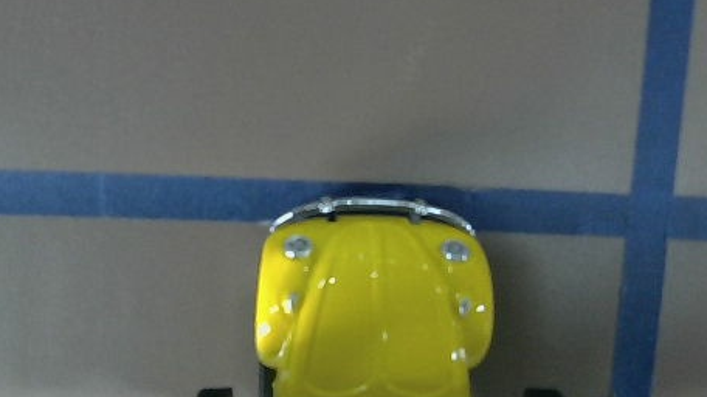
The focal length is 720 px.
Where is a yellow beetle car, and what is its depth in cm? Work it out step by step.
Pixel: (372, 318)
Opposite edges: (264, 367), (472, 367)
Apparent size = 472 − 264 = 208 px
Real size ≈ 4.1 cm
Distance = focal length × real size / apparent size = 720 × 4.1 / 208 = 14.2 cm
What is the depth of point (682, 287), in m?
0.166
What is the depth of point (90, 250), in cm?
15.9
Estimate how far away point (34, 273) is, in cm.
15.9
